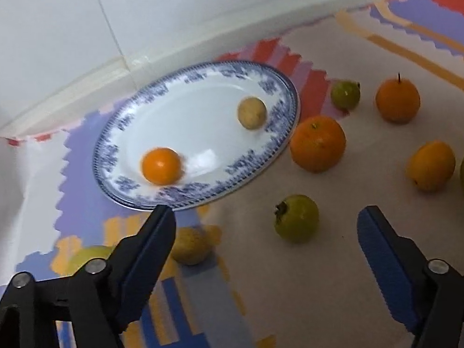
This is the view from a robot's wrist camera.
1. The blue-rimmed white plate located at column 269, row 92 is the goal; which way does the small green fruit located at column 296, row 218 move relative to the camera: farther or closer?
farther
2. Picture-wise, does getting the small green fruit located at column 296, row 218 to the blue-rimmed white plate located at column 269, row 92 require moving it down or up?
up
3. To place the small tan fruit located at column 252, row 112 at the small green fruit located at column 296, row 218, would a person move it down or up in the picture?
down
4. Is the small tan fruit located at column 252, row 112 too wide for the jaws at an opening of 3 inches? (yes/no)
no
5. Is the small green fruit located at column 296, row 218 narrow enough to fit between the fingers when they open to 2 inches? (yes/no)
yes
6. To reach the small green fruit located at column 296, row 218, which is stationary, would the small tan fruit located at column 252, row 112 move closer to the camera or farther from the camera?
closer
